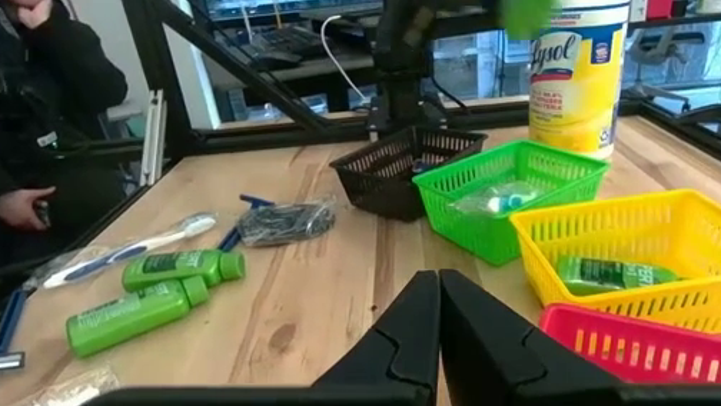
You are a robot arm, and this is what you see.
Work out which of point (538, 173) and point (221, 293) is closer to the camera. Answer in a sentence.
Comparing point (538, 173) with point (221, 293), the nearer to the camera is point (221, 293).
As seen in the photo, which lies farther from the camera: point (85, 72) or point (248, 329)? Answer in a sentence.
Between point (85, 72) and point (248, 329), the greater distance from the camera belongs to point (85, 72).
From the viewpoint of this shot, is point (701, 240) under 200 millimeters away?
No.
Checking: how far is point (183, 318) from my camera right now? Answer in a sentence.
Point (183, 318) has a depth from the camera of 386 millimeters.
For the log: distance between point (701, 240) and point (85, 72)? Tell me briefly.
Straight-line distance, point (701, 240) to point (85, 72): 1682 millimeters.
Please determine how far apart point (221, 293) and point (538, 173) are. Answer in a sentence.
The Euclidean distance from point (221, 293) to point (538, 173) measures 337 millimeters.
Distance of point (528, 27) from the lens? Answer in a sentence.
Point (528, 27) appears at a camera distance of 304 millimeters.
